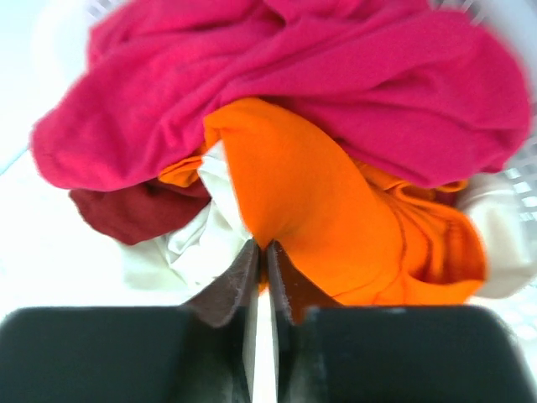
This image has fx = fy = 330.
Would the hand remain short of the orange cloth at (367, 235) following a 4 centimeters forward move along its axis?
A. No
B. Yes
A
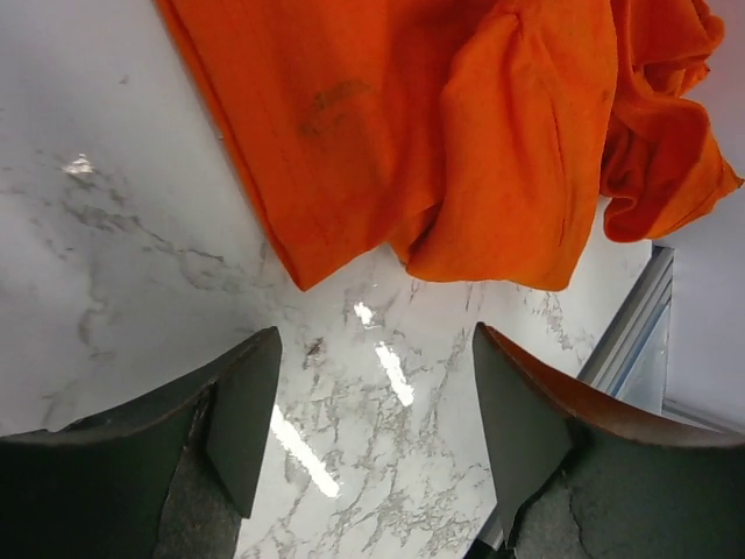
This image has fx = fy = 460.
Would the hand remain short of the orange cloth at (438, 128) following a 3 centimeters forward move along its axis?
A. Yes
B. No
A
